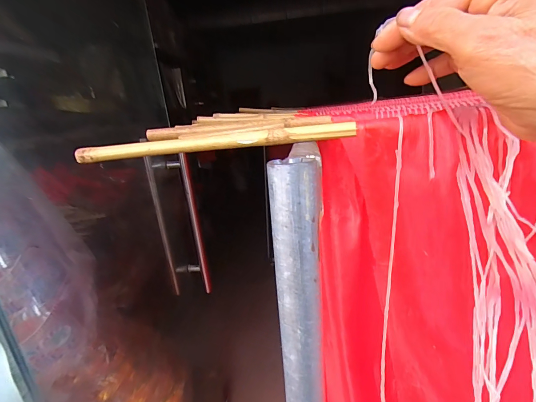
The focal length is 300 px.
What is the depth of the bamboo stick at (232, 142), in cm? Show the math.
Edges: (74, 156), (356, 129)
Real size ≈ 22.7 cm
Size in the image = sqrt((356 - 74)^2 + (156 - 129)^2) = 283 px
Depth = focal length * real size / size in the image = 300 * 22.7 / 283 = 24.1 cm
